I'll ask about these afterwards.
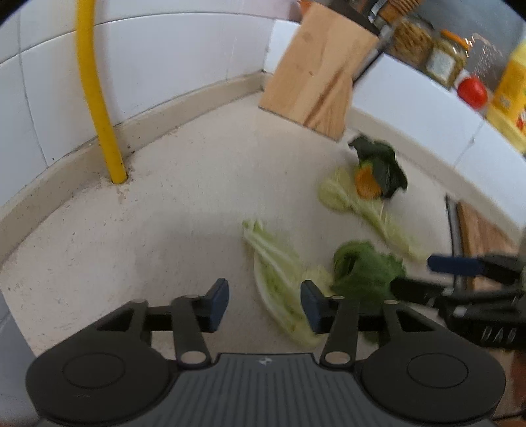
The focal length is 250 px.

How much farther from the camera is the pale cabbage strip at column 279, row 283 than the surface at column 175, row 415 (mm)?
145 millimeters
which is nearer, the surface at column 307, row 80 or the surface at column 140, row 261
the surface at column 140, row 261
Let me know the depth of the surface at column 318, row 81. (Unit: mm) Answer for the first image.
331 millimeters
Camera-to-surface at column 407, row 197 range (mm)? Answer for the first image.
322 millimeters
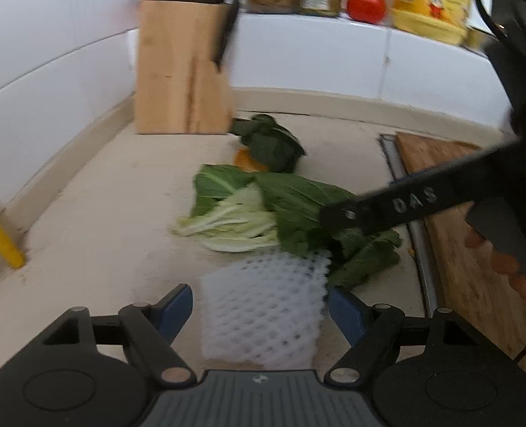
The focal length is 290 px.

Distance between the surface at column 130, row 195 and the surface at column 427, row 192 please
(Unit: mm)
294 millimeters
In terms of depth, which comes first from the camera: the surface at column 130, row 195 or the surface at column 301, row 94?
the surface at column 130, row 195
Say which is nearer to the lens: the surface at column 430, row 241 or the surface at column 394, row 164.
the surface at column 430, row 241
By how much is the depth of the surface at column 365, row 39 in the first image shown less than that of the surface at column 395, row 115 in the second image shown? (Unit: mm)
167 millimeters
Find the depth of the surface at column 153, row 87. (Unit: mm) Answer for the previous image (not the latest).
256 millimeters
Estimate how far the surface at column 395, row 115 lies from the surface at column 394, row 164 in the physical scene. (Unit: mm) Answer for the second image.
135 millimeters
